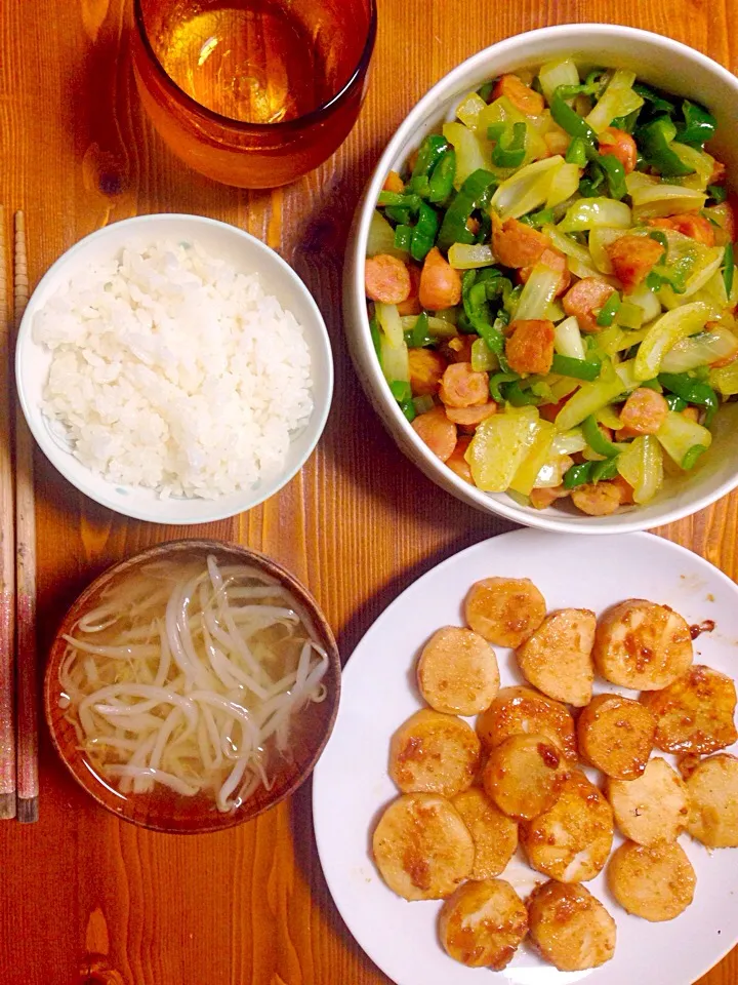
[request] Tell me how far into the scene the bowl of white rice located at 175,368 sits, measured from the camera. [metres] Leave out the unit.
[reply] 0.481
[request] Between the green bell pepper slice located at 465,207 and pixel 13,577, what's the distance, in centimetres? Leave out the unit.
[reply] 21.8
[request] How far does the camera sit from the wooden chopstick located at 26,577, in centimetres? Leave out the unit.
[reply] 51.3
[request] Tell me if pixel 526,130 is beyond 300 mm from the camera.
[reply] yes
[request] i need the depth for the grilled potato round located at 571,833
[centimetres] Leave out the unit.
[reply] 54.1
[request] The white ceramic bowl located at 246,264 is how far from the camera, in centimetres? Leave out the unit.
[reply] 49.7
